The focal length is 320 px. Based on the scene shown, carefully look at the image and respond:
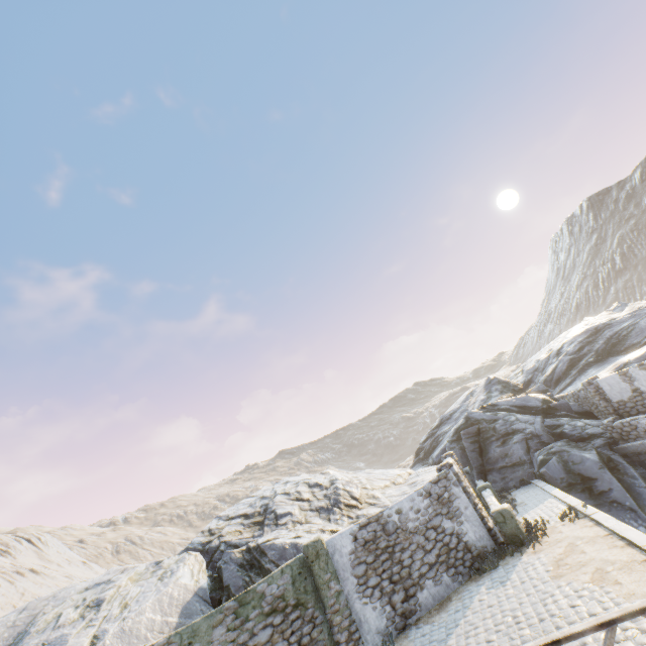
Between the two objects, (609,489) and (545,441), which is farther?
(545,441)

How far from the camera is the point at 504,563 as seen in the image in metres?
10.4

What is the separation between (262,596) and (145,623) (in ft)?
14.5

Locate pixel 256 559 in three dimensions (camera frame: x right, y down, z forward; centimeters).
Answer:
(-254, 908, 1239)

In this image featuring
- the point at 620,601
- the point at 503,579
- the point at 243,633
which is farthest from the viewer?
the point at 503,579

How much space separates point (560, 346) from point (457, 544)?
82.2ft

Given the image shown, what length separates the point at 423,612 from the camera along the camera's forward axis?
9.91m

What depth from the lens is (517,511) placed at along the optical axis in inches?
560

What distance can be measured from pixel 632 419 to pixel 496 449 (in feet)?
22.6

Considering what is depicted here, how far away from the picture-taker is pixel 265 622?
9102 millimetres

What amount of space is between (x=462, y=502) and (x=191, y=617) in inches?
409

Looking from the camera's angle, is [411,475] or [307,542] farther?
[411,475]

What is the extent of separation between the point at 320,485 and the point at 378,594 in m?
11.1

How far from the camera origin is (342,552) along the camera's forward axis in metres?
10.4

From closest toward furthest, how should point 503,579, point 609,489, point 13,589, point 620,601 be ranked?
1. point 620,601
2. point 503,579
3. point 609,489
4. point 13,589

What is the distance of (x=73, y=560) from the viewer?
55969 millimetres

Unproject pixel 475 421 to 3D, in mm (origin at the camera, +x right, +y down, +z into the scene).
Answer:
(10290, 6622, 21734)

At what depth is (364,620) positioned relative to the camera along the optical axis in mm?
9539

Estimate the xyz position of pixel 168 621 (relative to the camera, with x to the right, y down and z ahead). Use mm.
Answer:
(-5145, 9905, 10727)

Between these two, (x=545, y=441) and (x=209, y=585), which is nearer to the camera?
(x=209, y=585)

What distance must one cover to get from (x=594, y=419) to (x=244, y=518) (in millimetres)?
21095

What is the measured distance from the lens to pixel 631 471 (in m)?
15.0

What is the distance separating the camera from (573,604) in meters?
7.03
